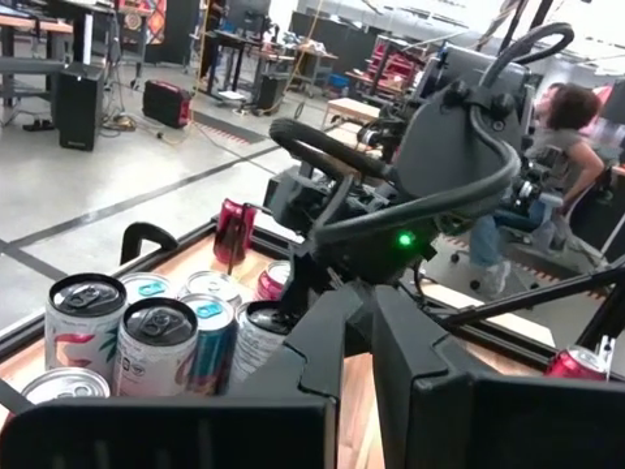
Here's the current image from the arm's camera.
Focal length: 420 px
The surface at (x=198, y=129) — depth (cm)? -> 463.8 cm.
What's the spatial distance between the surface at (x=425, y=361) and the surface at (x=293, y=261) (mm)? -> 281 mm.
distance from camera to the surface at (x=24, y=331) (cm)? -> 49.4 cm.
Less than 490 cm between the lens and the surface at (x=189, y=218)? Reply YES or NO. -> YES.
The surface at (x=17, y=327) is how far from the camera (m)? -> 0.493 m.
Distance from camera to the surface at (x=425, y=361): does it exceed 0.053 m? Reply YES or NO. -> YES.
